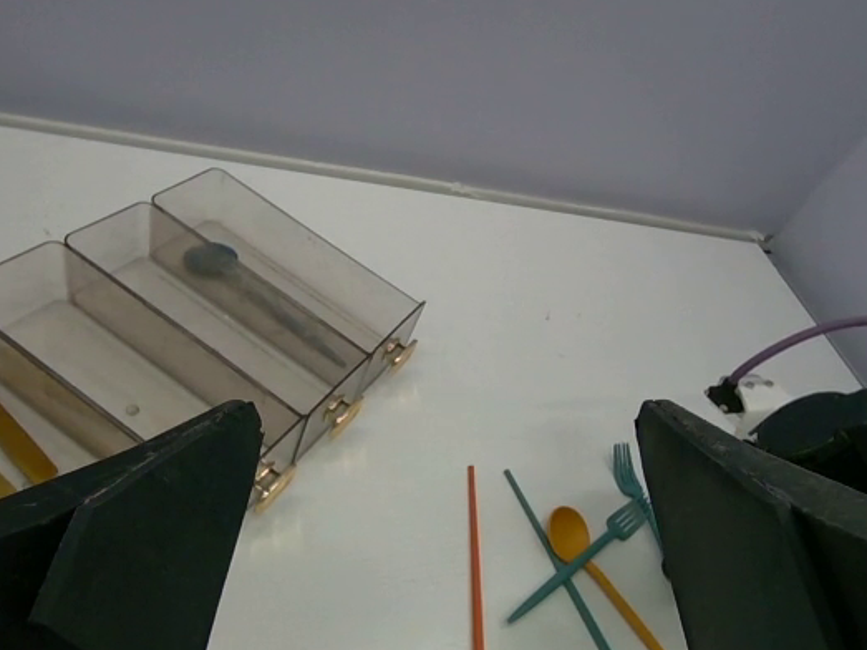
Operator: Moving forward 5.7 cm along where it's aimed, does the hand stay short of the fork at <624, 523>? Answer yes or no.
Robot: Yes
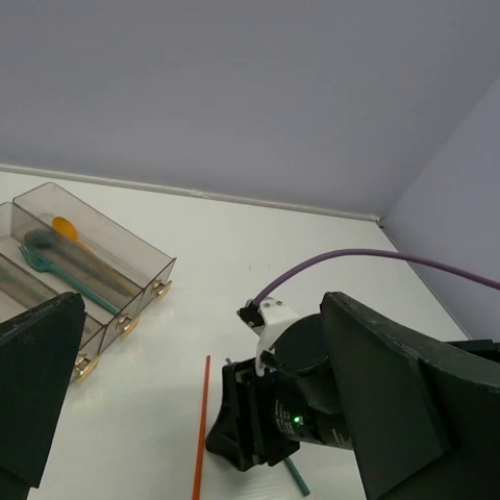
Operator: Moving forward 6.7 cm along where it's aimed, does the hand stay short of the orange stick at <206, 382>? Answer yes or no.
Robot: Yes
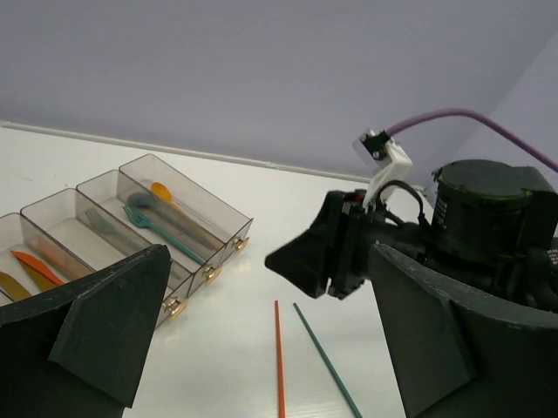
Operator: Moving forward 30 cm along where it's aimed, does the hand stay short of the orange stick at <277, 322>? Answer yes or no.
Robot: No
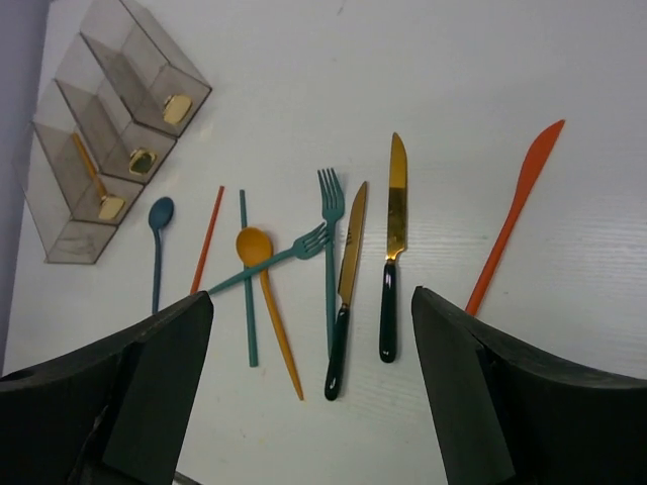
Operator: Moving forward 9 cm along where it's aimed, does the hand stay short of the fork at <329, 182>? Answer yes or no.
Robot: Yes
